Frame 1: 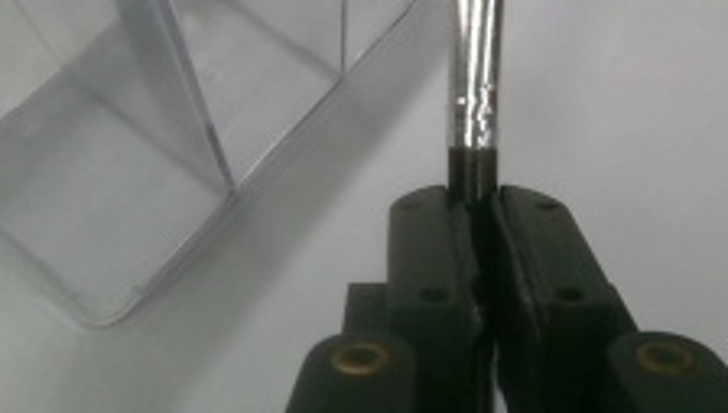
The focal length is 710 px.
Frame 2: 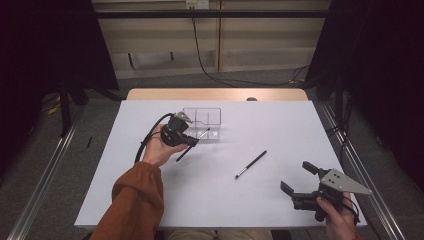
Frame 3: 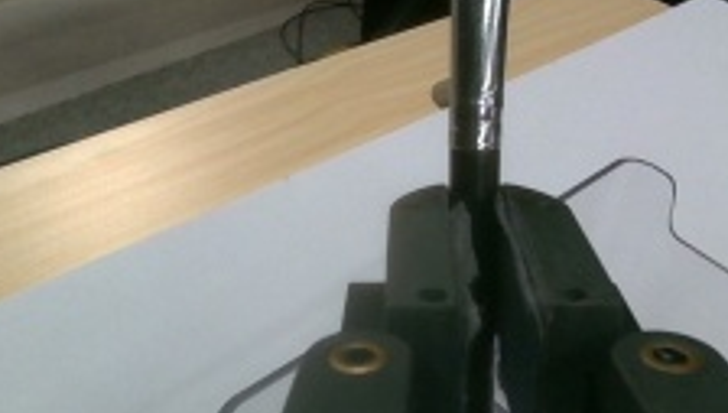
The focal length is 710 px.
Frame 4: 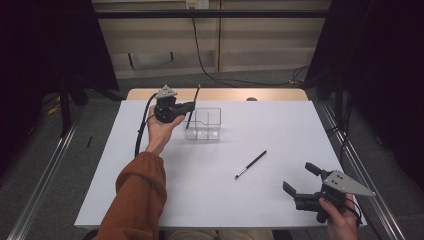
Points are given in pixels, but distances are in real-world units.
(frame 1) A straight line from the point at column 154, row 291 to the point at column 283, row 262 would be 29 millimeters long.
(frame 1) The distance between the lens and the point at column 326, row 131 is 177 millimeters.
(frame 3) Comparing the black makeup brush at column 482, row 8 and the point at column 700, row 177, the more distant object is the point at column 700, row 177.
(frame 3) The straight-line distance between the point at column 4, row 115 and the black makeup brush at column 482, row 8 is 1555 millimeters.
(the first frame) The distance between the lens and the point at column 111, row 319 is 158 millimeters.
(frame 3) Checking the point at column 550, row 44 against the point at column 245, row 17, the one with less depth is the point at column 550, row 44.
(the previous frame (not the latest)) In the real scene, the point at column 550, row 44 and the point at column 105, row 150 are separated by 300 millimeters, point to point.
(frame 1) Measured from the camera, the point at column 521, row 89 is 184 millimeters away.
